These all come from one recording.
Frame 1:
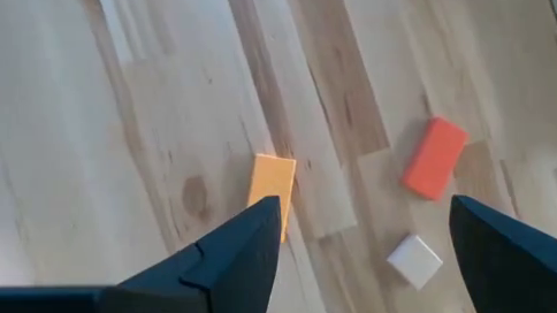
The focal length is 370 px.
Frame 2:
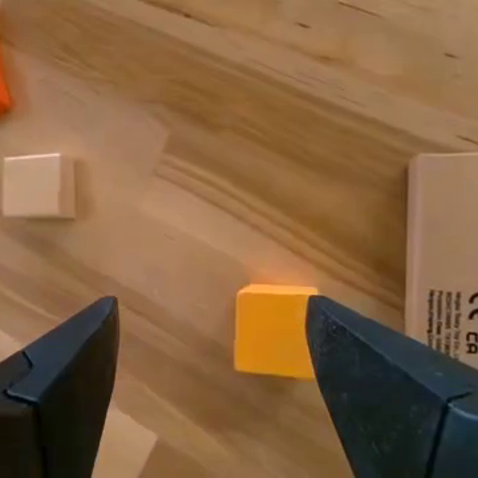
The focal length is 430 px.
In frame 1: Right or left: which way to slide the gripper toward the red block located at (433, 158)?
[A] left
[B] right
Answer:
B
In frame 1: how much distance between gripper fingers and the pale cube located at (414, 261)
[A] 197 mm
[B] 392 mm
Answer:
A
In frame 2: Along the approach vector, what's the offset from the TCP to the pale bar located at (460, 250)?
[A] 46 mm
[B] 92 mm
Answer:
A
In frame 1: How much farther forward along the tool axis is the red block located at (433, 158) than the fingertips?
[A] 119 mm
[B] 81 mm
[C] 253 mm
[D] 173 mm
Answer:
D
